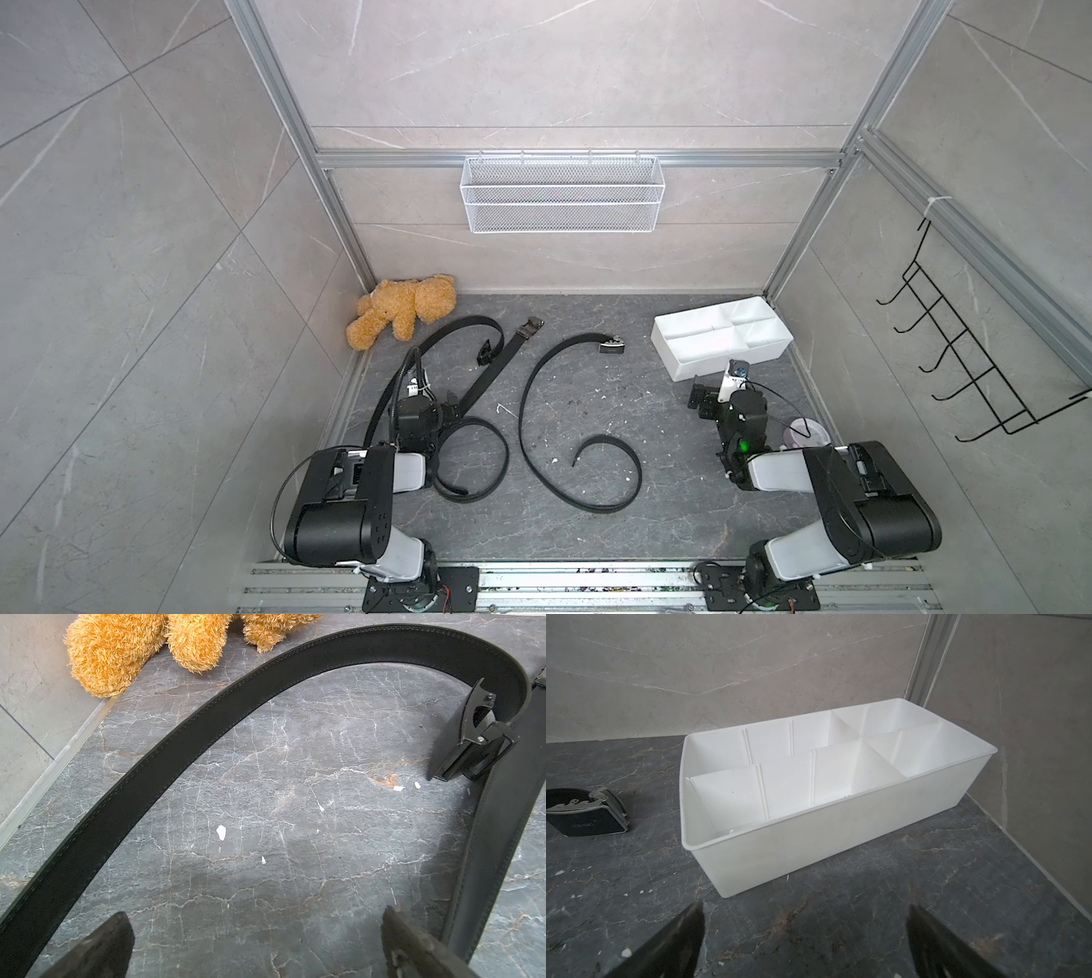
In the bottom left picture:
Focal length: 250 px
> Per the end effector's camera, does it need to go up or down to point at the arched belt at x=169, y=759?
up
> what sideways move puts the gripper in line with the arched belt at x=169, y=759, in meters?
left: 0.068 m
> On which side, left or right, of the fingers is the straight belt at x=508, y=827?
right
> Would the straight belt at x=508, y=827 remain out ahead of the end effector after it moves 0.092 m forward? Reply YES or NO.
NO
